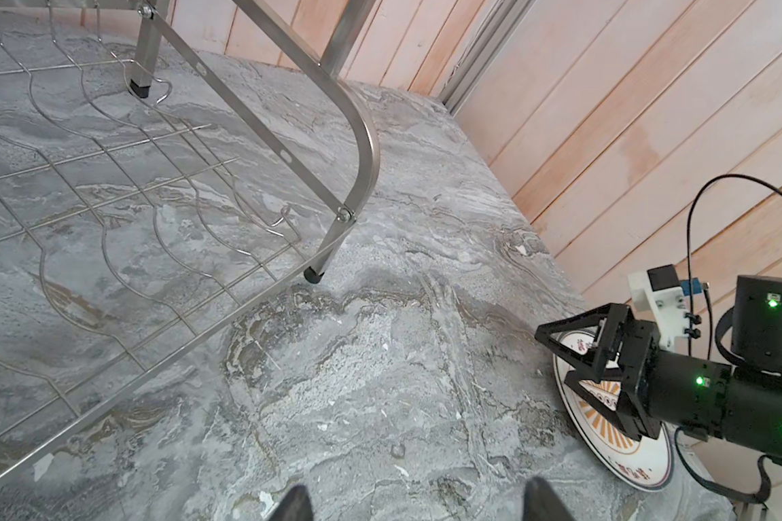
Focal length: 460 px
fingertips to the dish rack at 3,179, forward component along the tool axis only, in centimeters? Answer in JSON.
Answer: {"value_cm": 22.4}
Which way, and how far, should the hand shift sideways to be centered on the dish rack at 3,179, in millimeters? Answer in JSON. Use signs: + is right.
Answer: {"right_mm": -274}
